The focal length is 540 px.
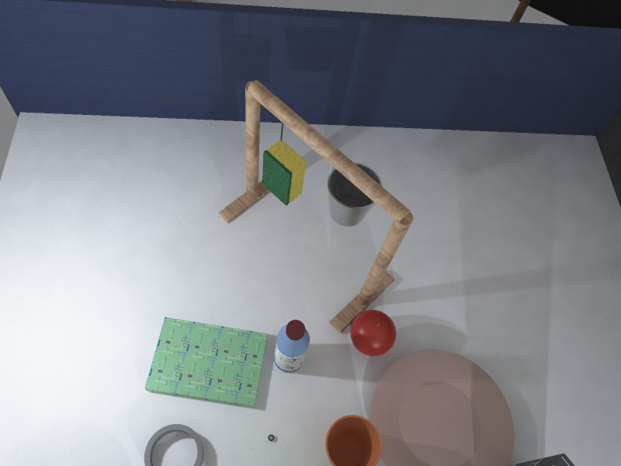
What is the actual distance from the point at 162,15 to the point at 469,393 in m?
0.891

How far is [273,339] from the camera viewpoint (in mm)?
1006

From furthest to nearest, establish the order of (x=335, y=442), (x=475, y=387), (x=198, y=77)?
(x=198, y=77) → (x=475, y=387) → (x=335, y=442)

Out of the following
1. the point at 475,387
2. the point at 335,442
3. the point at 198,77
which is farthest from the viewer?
the point at 198,77

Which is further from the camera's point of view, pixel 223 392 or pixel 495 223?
pixel 495 223

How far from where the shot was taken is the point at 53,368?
3.093ft

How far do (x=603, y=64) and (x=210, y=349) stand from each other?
3.218ft

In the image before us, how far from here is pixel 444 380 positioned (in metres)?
0.996

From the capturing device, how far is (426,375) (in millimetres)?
995

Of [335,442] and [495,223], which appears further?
[495,223]

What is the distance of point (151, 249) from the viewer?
1069 millimetres

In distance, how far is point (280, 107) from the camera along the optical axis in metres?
0.828

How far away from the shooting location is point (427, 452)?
93.4 cm

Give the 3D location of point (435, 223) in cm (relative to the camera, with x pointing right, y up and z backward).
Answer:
(27.0, 2.1, -116.4)

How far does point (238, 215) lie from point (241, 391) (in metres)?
0.364

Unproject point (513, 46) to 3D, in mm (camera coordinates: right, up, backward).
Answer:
(405, 370, -1071)

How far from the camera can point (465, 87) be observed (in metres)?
1.168

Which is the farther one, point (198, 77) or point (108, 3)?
point (198, 77)

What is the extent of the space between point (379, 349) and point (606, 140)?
79.8 cm

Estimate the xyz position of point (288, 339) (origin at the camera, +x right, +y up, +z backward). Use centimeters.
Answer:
(-3.5, -17.0, -85.7)

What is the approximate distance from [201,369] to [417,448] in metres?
0.402

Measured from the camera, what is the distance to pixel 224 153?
3.926 ft

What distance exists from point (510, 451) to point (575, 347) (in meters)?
0.264
